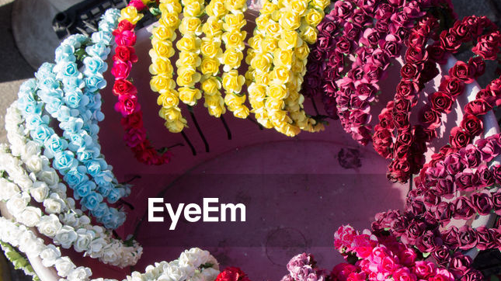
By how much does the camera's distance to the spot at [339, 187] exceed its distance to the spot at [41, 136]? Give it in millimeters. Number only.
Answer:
270
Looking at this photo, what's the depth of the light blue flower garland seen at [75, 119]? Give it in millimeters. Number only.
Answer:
894
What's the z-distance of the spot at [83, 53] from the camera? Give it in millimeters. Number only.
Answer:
929
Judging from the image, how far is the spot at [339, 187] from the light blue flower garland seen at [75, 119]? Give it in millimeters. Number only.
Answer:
365
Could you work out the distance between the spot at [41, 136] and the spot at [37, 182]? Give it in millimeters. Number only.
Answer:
42
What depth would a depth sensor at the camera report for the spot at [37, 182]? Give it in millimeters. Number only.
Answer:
880
